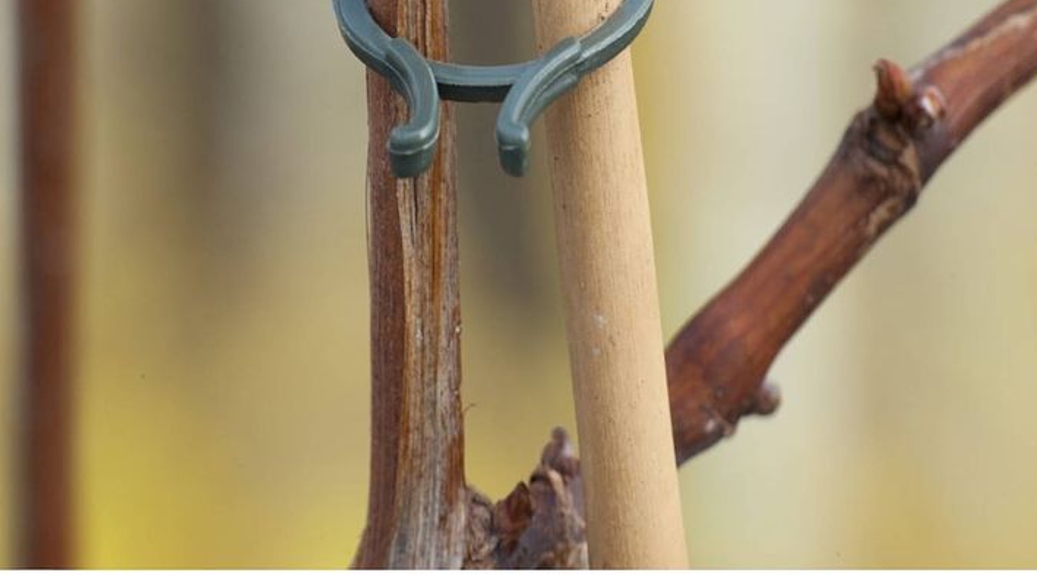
Q1. Need the closer of the brown branch at (46, 46) and the bamboo cane at (603, 97) to the camera.
A1. the bamboo cane

Q2. Give me the range from the camera to the vertical wooden stick at (414, 16). Give it in mm.
A2. 228 millimeters

